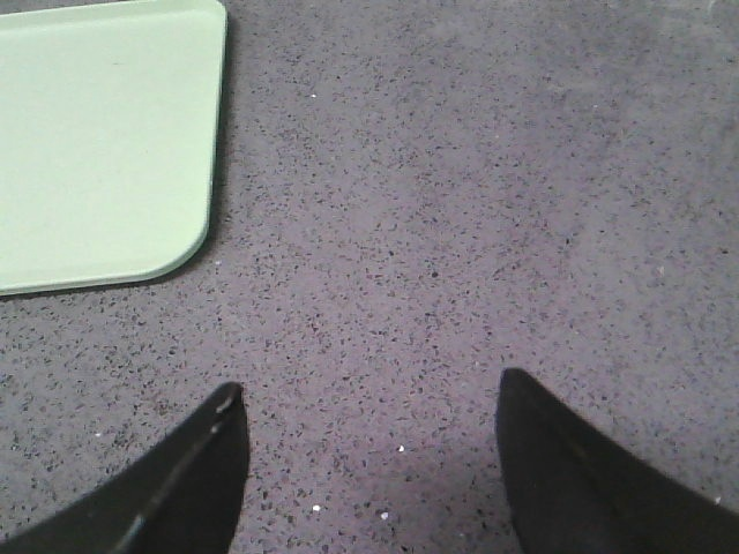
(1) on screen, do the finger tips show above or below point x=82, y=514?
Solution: above
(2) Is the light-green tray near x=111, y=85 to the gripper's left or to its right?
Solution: left
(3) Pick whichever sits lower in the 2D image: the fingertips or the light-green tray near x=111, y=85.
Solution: the fingertips
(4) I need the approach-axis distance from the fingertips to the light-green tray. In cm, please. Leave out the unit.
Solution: 32.2
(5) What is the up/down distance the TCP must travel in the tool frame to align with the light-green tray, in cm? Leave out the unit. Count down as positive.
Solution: -4.6
